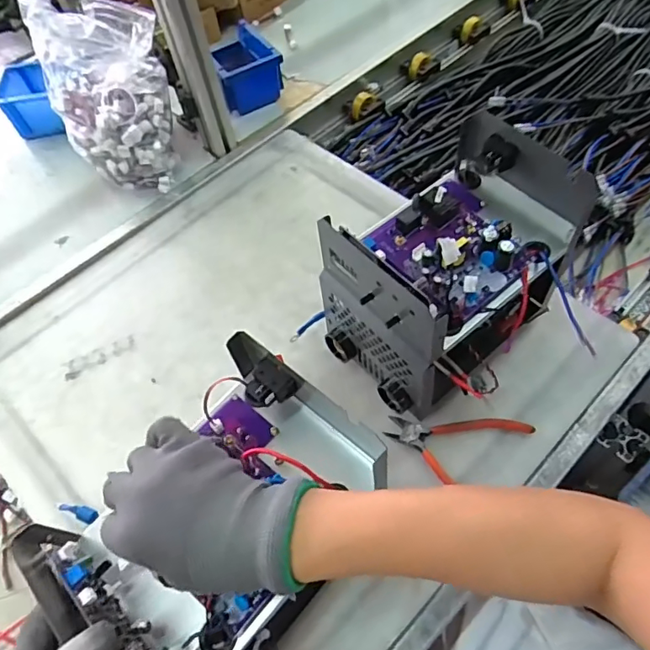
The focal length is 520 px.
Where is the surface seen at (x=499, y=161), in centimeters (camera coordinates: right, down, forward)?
(16.2, -15.0, 48.7)

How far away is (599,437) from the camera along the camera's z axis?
53.3 centimetres

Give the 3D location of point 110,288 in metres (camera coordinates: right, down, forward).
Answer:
(-0.281, -0.046, 0.702)

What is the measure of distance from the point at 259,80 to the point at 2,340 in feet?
1.74

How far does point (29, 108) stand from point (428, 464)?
0.81m

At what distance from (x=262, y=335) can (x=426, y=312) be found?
0.878 feet

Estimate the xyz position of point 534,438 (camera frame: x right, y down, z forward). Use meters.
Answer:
(0.213, 0.115, 0.516)

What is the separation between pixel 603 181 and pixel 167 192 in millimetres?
614

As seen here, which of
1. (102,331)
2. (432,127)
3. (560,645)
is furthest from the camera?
(432,127)

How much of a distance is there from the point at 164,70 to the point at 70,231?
0.852ft

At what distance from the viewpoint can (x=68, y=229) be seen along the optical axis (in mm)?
766

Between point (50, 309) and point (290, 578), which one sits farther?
point (50, 309)

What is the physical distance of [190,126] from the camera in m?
0.84

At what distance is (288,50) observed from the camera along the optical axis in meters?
0.96

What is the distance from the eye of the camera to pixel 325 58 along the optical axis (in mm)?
953

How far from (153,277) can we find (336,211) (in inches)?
10.22

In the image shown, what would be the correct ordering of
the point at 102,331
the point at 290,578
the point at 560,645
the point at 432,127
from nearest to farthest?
1. the point at 290,578
2. the point at 560,645
3. the point at 102,331
4. the point at 432,127

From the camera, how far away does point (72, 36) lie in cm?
71.0

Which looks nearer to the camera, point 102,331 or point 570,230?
point 570,230

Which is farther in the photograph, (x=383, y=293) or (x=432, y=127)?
(x=432, y=127)

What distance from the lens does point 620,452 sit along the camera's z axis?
515mm

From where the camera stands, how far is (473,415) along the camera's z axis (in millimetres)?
536

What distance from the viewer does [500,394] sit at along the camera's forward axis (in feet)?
1.76
